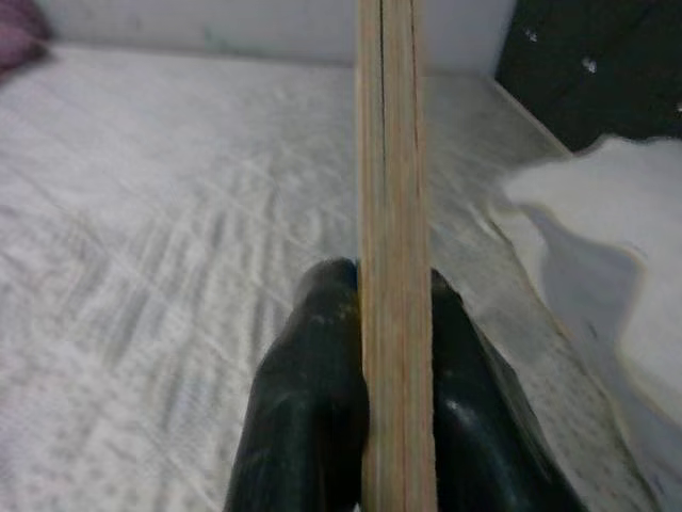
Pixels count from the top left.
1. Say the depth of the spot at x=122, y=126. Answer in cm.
I'd say 82.4 centimeters.
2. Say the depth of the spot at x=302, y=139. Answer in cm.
I'd say 85.1 centimeters.
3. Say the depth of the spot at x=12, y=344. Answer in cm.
I'd say 44.0 centimeters.
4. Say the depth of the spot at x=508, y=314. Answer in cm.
I'd say 54.2 centimeters.
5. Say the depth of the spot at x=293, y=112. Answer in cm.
I'd say 94.5 centimeters.
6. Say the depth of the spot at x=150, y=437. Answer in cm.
I'd say 37.8 centimeters.
